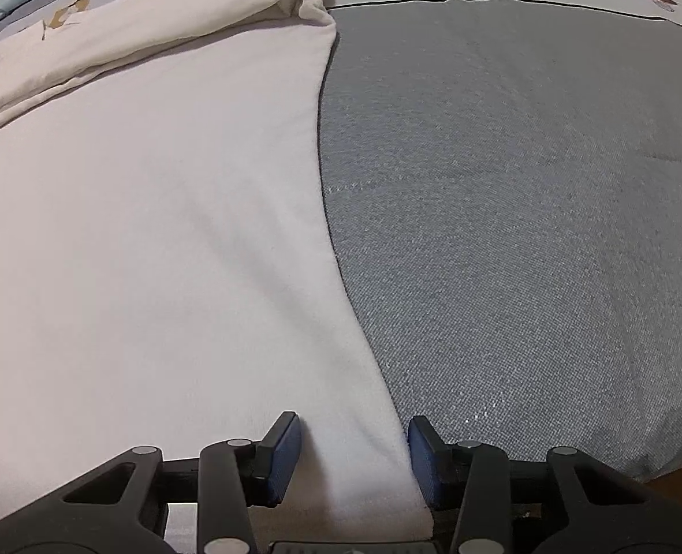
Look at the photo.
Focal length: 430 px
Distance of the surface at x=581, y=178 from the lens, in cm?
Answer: 21.2
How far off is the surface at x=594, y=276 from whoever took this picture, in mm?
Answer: 183
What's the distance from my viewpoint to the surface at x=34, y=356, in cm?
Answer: 19.0
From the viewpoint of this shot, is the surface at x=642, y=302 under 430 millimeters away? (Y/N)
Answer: Y
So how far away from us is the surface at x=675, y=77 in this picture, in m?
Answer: 0.261
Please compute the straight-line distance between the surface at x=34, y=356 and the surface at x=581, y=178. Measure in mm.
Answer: 316
